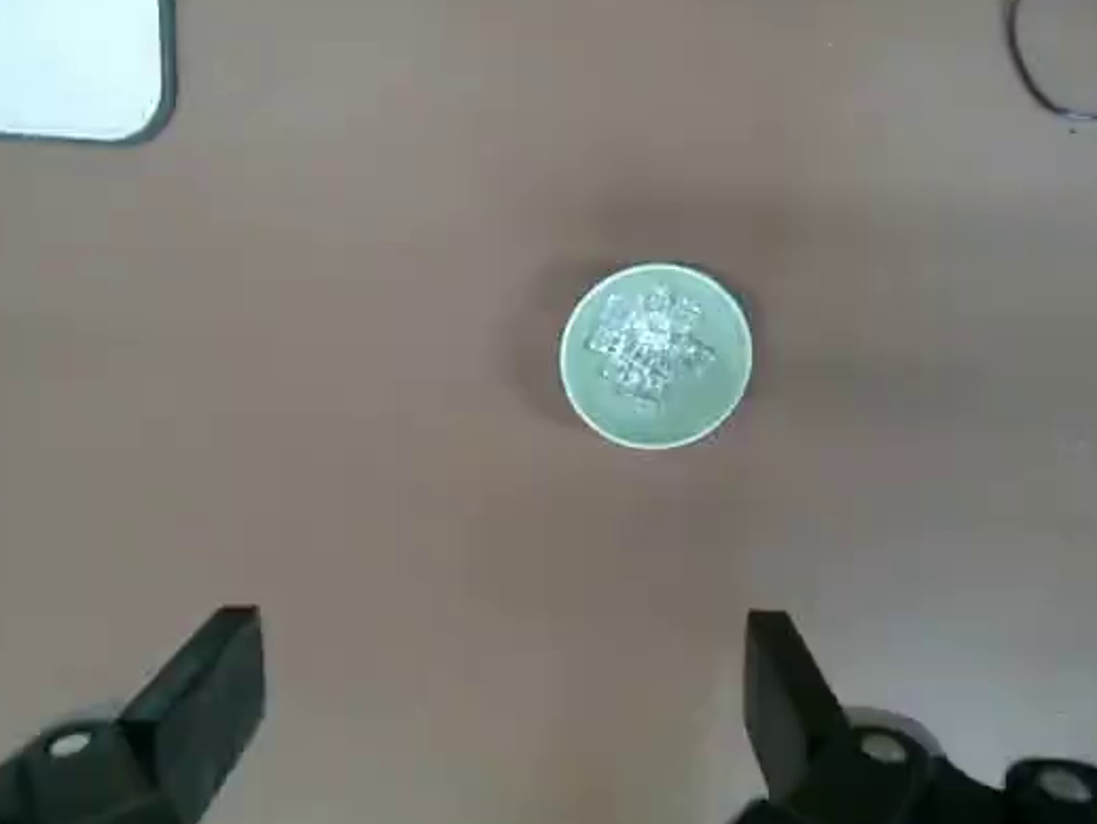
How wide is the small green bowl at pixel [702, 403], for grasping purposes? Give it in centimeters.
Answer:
My estimate is 12 cm.
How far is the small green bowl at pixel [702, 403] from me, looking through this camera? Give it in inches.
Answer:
The depth is 21 in.
